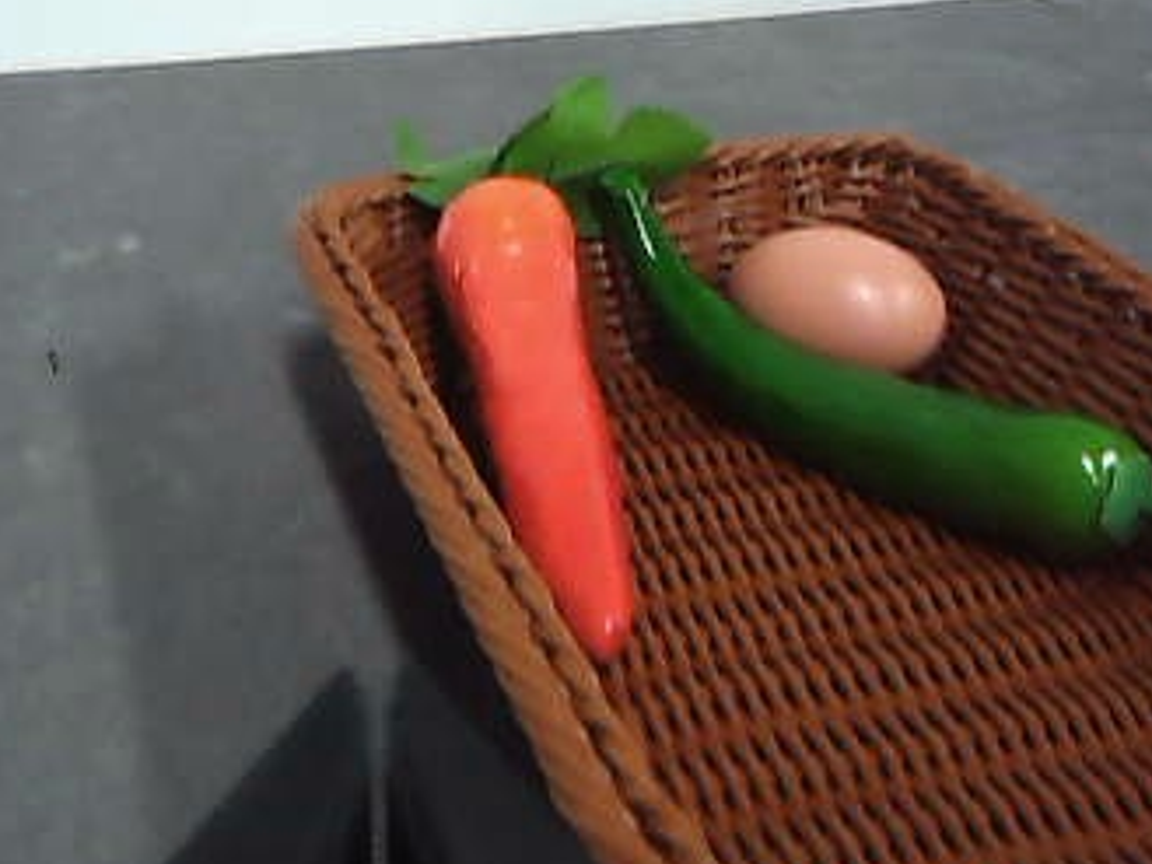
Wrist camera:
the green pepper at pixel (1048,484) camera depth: 35.3 centimeters
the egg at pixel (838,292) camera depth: 42.7 centimeters
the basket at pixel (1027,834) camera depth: 30.1 centimeters
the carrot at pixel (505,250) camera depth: 41.0 centimeters
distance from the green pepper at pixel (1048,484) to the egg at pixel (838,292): 9.0 centimeters
